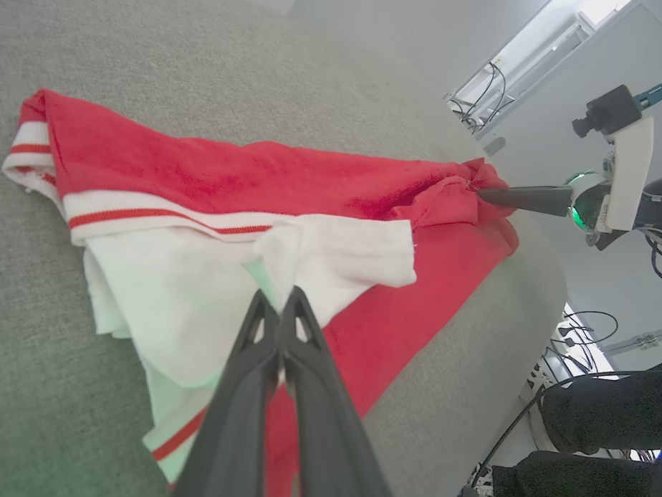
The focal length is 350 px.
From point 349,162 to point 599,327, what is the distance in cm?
153.6

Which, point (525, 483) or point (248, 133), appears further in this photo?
point (525, 483)

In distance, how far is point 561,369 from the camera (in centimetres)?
116.5

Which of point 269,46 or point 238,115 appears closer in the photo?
point 238,115

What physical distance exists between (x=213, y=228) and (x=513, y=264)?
40.2 cm

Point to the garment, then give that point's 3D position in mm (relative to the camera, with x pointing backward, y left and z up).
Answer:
[230, 176], at (-170, 49, 36)

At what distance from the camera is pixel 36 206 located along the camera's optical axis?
119 mm

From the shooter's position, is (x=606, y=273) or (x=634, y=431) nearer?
(x=634, y=431)

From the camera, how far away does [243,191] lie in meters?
0.17

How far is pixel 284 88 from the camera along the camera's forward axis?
27.8 cm

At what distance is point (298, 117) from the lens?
10.57 inches

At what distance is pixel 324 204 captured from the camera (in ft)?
0.68

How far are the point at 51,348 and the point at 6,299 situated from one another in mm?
22

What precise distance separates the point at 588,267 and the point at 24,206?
1.61 meters

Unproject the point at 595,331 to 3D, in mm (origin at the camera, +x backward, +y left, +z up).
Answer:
(-1389, -994, -315)

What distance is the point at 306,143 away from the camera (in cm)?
25.5

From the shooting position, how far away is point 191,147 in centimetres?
16.2

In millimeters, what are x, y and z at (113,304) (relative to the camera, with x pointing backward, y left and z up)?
(-110, 74, -19)
